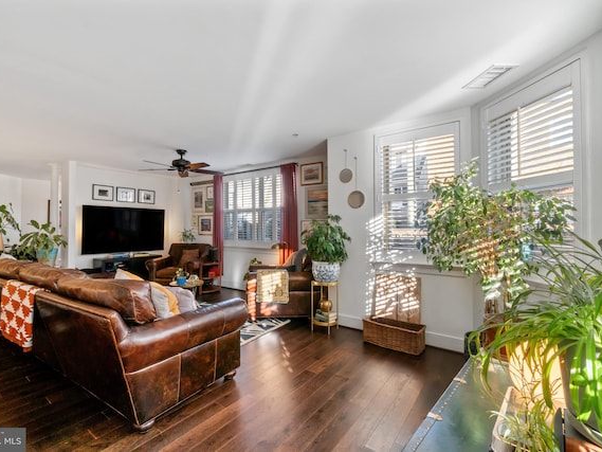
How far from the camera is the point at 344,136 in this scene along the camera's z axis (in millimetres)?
3863

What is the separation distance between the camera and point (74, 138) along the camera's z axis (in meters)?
3.76

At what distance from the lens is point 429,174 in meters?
3.28

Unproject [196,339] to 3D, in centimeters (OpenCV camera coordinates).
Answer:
(-74, 80, 203)

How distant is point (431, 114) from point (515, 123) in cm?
85

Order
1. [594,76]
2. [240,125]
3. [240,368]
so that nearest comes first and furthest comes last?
1. [594,76]
2. [240,368]
3. [240,125]

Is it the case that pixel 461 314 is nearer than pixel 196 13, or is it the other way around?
pixel 196 13

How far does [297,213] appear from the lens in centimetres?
515

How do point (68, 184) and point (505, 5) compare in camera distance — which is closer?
point (505, 5)

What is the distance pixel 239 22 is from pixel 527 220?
2.25 metres

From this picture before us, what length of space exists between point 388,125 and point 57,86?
329cm

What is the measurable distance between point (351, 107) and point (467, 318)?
2452mm

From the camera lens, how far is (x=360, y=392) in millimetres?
2277

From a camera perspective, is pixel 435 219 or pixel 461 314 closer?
pixel 435 219

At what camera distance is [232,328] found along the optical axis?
233 centimetres

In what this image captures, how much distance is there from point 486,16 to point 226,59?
162cm

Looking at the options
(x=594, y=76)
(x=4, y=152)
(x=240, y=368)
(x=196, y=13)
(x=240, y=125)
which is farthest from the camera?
(x=4, y=152)

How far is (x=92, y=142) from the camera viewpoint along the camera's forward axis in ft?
13.0

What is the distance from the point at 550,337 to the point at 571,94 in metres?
2.10

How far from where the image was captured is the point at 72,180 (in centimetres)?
504

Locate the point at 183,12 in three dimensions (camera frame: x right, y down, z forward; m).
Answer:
(-0.65, -1.17, 1.58)

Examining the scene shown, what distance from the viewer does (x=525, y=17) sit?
171 centimetres

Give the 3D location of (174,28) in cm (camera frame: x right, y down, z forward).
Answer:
(-76, -118, 171)
